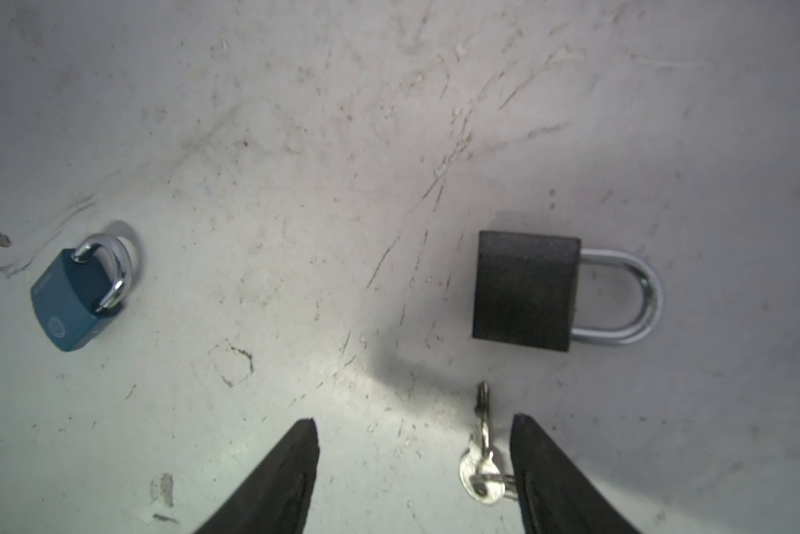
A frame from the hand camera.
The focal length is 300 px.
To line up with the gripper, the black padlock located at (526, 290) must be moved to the left in this image.
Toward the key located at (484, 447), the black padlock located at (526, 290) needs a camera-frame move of 7 millimetres to the left, 54 millimetres down and 20 millimetres forward.
